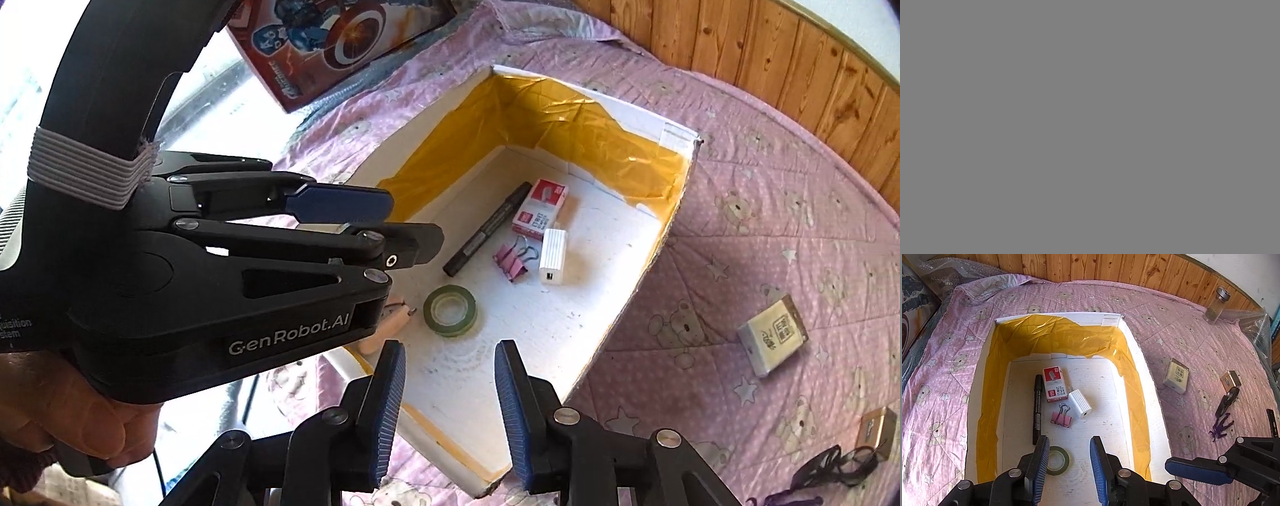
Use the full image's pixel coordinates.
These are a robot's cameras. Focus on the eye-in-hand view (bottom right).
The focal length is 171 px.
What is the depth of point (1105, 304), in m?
0.481
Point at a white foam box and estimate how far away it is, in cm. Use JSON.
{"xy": [973, 386], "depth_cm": 19.5}
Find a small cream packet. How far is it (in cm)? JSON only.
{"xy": [1176, 375], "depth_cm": 32.7}
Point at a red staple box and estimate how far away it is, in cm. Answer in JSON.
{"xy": [1055, 383], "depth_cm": 31.7}
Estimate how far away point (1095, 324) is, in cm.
28.4
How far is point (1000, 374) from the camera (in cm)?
29.7
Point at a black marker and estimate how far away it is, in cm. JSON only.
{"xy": [1037, 408], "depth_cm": 29.5}
